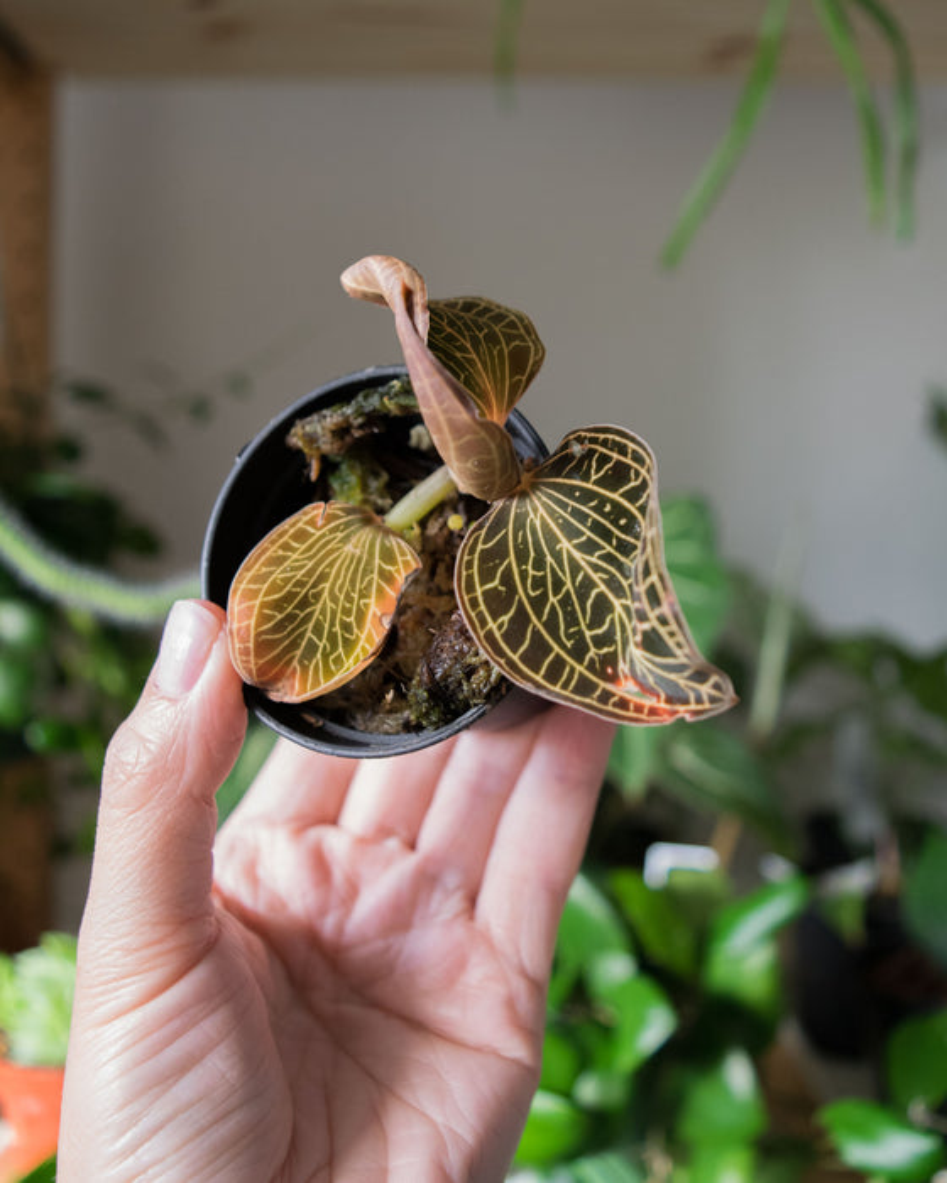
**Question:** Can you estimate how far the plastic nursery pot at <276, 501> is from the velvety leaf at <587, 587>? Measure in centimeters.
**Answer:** Approximately 6.5 centimeters

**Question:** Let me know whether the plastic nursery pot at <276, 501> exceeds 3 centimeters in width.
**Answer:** Yes

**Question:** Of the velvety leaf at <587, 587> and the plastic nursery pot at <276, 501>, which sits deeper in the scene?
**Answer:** The plastic nursery pot

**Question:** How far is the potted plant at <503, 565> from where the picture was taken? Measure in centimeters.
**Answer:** Approximately 20.0 centimeters

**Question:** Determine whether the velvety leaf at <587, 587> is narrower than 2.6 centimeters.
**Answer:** No

